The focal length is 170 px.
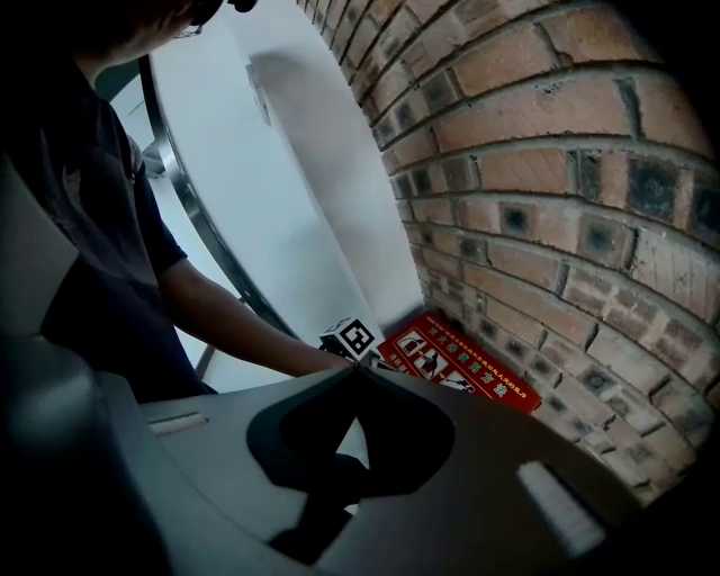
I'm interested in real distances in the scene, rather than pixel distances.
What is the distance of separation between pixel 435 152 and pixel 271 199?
0.459 metres

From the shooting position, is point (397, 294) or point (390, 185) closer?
point (390, 185)

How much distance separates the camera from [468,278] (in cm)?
30.3

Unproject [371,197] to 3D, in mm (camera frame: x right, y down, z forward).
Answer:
(29, -206, 384)

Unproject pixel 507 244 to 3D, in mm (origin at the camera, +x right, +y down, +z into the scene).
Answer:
(206, -54, 190)

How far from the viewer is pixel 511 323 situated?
0.790ft

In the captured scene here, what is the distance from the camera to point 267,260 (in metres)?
0.520

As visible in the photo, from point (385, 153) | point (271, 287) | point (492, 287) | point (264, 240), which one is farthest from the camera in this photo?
point (271, 287)

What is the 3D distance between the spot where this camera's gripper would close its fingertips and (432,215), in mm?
313

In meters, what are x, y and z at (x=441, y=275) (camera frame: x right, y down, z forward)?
(0.197, -0.020, 0.387)

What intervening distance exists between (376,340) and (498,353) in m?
0.281

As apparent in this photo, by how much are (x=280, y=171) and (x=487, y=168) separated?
20.46 inches

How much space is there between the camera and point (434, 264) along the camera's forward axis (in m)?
0.390

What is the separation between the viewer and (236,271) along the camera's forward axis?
491mm

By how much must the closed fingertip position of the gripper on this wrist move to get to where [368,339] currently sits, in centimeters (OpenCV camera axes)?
(2.3, 4.9, 19.6)

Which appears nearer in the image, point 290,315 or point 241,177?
point 241,177

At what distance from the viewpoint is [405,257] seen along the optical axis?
0.471 metres

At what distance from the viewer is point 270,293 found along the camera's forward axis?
56.4 centimetres

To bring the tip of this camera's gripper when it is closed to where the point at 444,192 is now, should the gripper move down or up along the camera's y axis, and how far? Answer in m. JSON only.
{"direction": "up", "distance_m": 0.204}

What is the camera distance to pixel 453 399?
0.060 metres

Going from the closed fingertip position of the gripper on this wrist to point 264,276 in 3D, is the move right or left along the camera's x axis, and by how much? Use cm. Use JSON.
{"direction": "left", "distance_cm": 31.4}

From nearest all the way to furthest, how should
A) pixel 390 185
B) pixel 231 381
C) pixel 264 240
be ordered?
1. pixel 390 185
2. pixel 264 240
3. pixel 231 381

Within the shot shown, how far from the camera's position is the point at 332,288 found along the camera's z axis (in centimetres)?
62.5

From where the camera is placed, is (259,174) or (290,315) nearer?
(259,174)

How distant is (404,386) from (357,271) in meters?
0.387

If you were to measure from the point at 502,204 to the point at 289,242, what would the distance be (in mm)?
540

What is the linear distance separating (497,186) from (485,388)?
350 mm
